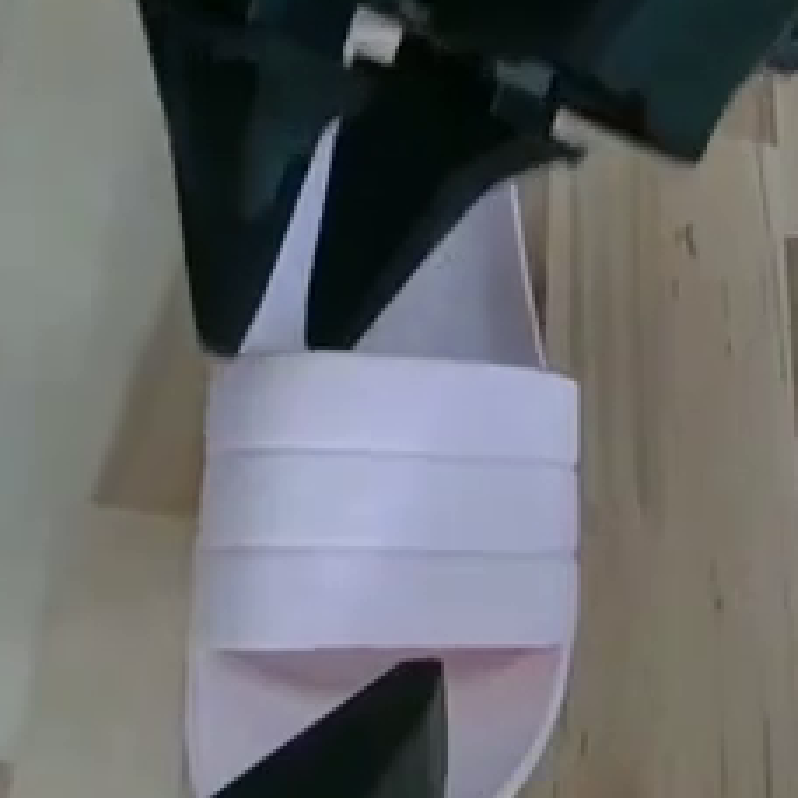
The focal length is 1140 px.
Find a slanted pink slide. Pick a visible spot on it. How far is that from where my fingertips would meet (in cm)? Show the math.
Where the fingertips would meet: pixel (671, 702), depth ≈ 10.9 cm
Slanted pink slide: pixel (386, 523), depth ≈ 27.2 cm
Ahead = object depth − fingertip depth = 27.2 − 10.9 = 16.3 cm
Right of the fingertips ≈ -5.2 cm
Down from the fingertips ≈ -1.5 cm
Straight-line distance = √(ahead² + right² + down²) = √(16.3² + (-5.2)² + (-1.5)²) = 17.2 cm
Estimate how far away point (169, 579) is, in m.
0.304
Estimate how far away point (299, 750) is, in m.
0.084
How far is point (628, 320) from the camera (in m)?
0.376
